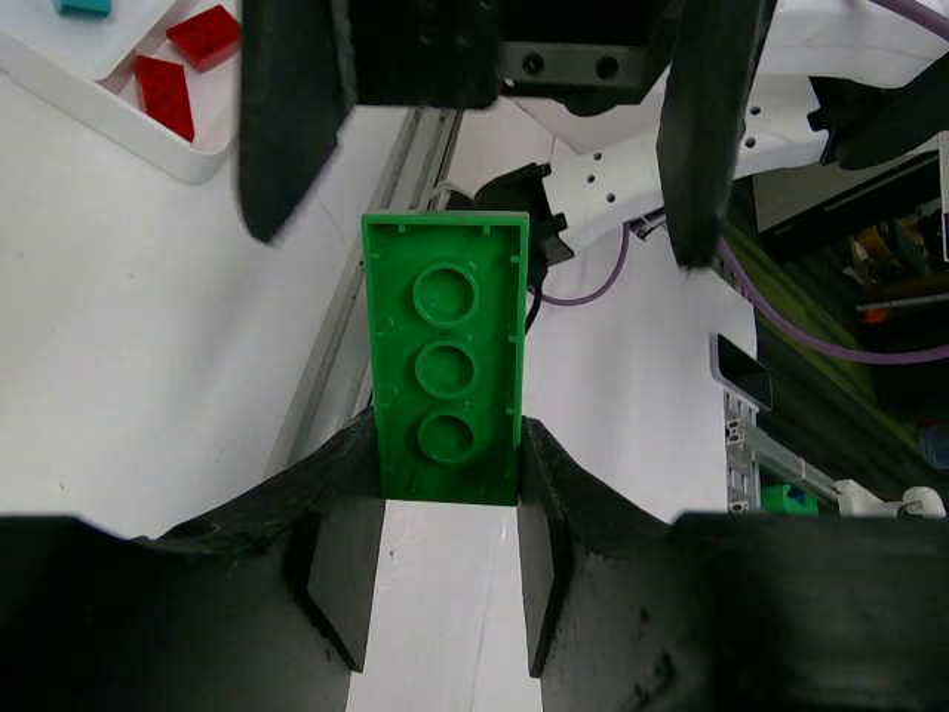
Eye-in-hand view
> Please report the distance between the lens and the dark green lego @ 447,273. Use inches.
It's roughly 4.5 inches from the lens.
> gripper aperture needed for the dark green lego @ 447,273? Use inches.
About 1.2 inches across.
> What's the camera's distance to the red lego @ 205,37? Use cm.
The depth is 47.1 centimeters.
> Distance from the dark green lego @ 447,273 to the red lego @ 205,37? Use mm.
Looks like 483 millimeters.
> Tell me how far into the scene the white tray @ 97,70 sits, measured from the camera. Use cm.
41.6 centimeters from the camera.
